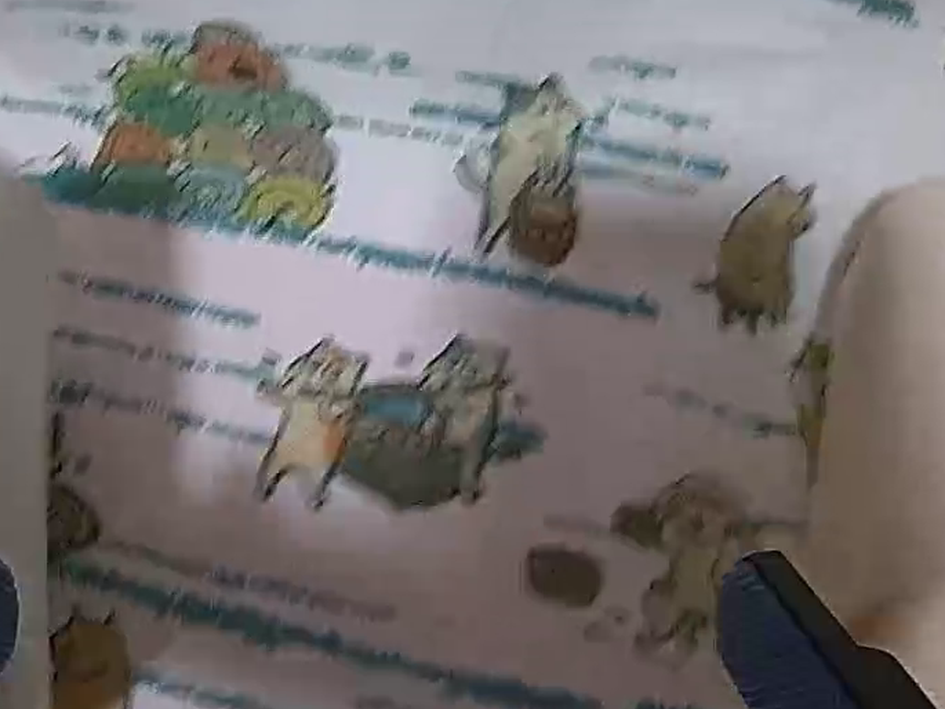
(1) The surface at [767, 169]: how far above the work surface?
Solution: ~0.032 m
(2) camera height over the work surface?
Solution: ~0.170 m
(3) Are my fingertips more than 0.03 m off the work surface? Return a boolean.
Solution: true
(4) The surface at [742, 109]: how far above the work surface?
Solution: ~0.048 m
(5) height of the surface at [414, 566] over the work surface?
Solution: ~0.000 m
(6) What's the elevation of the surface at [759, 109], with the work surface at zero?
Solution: ~0.049 m
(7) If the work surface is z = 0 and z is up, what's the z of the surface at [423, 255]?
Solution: ~0.000 m
